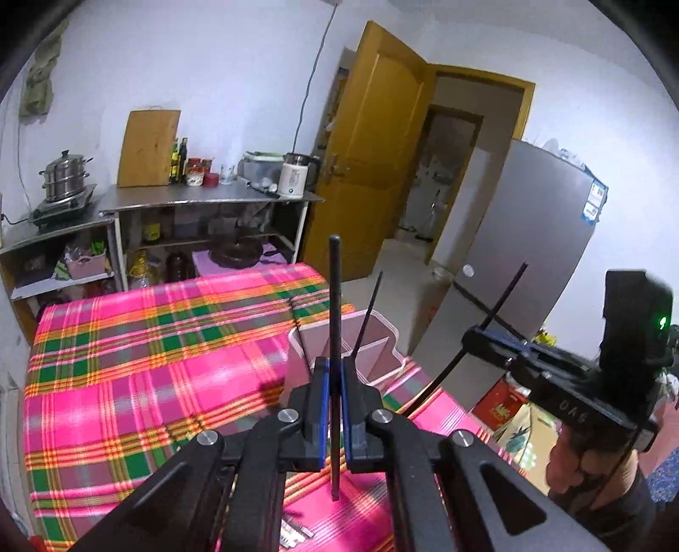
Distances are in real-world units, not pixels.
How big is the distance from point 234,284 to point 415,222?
3.722 meters

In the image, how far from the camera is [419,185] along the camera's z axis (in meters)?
3.513

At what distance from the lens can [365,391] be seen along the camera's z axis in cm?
9.4

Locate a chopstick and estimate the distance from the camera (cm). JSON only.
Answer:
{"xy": [334, 323], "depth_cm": 10.5}

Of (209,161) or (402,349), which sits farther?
(402,349)

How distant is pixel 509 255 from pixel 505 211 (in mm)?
195

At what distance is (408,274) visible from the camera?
270.6 centimetres

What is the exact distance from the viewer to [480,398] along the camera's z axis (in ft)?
3.908

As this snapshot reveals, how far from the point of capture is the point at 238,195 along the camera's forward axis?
1.182m

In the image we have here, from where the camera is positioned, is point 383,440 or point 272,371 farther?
point 272,371

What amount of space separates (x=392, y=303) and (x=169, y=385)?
6.391ft

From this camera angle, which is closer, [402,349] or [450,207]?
[402,349]

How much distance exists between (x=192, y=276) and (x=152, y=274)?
267 mm

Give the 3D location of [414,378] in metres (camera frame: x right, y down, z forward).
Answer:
(0.154, 0.162, 0.485)

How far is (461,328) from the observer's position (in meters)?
1.189

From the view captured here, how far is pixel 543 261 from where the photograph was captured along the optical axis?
2.687ft

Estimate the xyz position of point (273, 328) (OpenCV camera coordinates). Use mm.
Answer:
(-127, 62, 511)

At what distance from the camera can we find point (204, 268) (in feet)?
4.209
